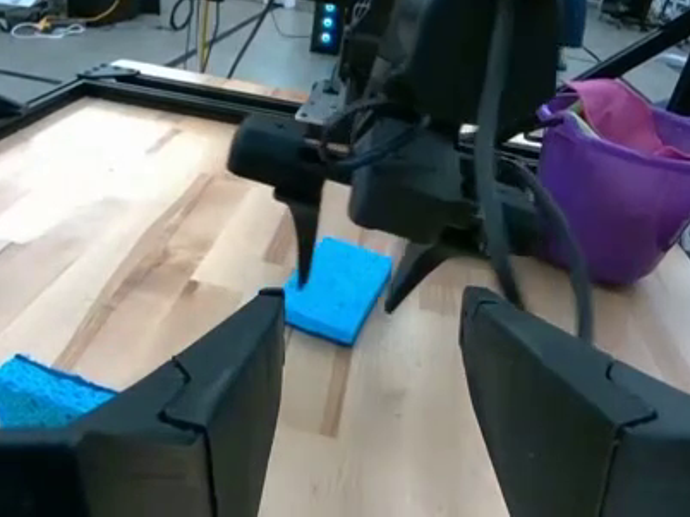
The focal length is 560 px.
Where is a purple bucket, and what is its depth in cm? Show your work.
Pixel: (629, 196)
Opposite edges: (572, 117), (682, 228)
Size in pixels = sqrt((682 - 572)^2 + (228 - 117)^2) = 156 px
Physical size: about 13.0 cm
Distance = focal length * physical size / size in pixels = 560 * 13.0 / 156 = 46.7 cm
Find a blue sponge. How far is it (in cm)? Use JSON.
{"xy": [42, 395], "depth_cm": 23.8}
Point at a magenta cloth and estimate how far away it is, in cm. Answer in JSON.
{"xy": [618, 112], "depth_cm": 50.8}
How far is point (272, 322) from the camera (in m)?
0.09
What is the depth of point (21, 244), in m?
0.43
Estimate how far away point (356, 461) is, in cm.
30.3
